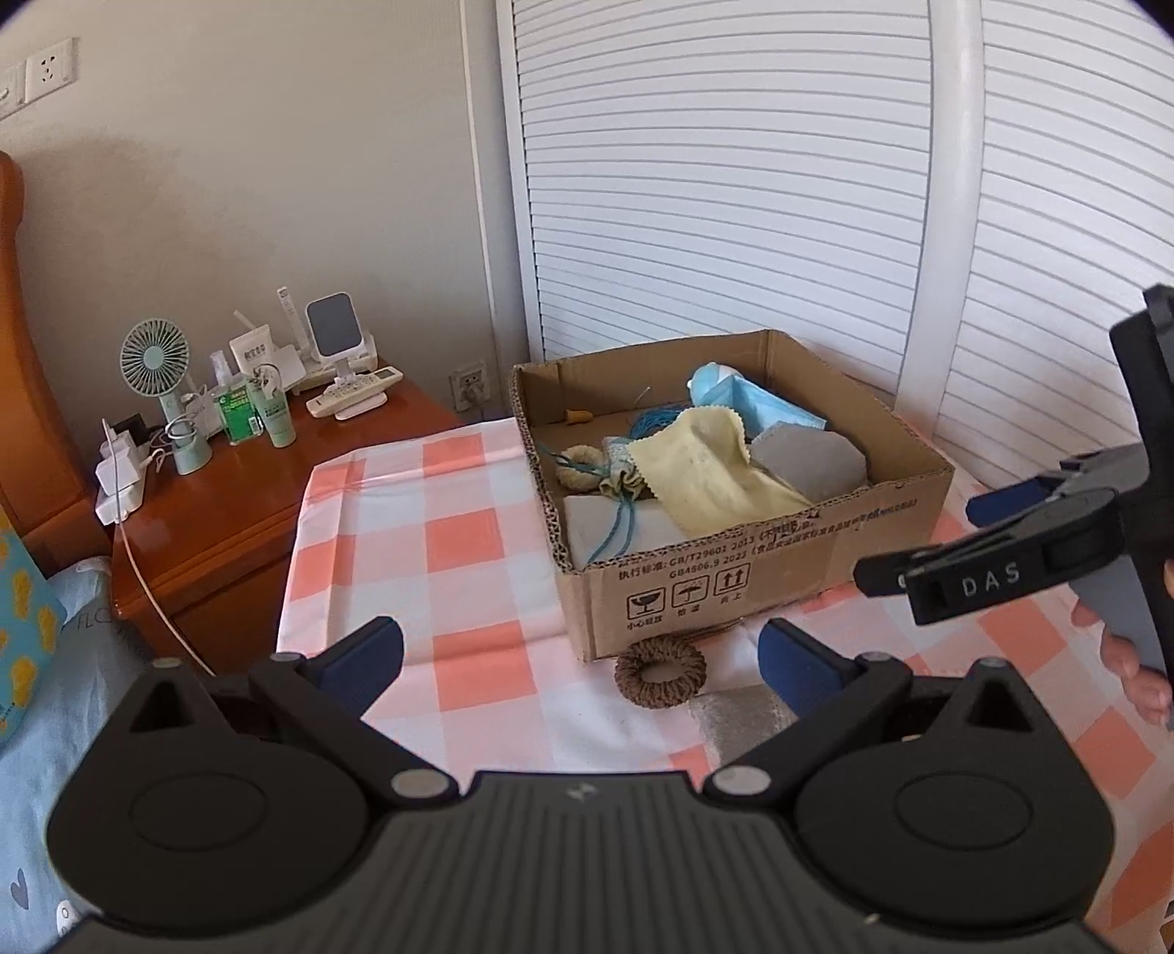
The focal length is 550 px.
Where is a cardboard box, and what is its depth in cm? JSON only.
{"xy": [711, 581], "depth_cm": 27.6}
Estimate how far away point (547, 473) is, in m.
0.416
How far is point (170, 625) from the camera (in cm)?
45.4
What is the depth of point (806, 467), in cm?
36.4
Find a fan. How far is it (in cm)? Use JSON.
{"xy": [156, 356], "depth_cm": 52.9}
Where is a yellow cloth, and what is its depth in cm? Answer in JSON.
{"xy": [695, 465], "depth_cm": 36.0}
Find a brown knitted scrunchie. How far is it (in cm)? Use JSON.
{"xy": [650, 650], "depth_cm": 28.5}
